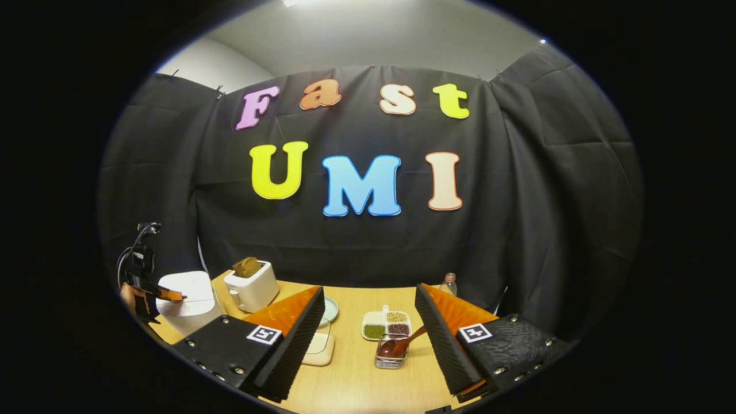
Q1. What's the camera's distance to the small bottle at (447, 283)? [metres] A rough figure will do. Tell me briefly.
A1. Looking through the camera, the small bottle at (447, 283) is about 0.44 m away.

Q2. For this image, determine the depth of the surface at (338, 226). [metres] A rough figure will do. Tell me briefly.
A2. The estimated depth of the surface at (338, 226) from the camera is 0.78 m.

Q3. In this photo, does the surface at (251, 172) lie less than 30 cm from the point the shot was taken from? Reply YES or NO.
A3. NO

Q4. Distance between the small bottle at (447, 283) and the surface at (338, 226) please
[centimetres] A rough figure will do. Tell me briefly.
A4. The 3D distance between the small bottle at (447, 283) and the surface at (338, 226) comes to 51 cm.

